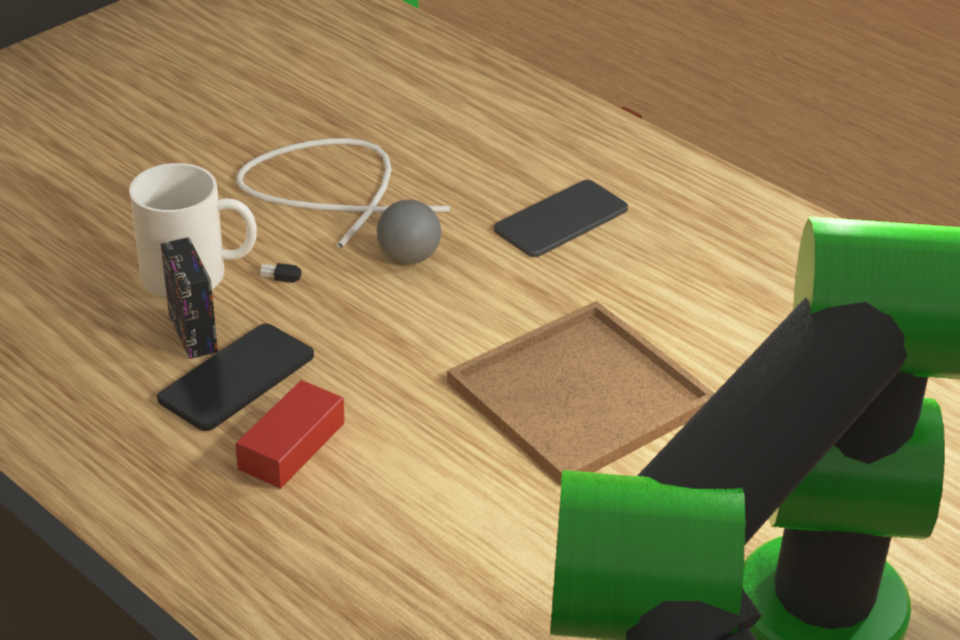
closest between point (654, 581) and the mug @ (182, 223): Point (654, 581).
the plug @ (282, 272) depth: 173 cm.
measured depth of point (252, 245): 172 cm.
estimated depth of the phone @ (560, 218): 182 cm.
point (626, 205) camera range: 185 cm.
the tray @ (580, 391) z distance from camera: 161 cm.
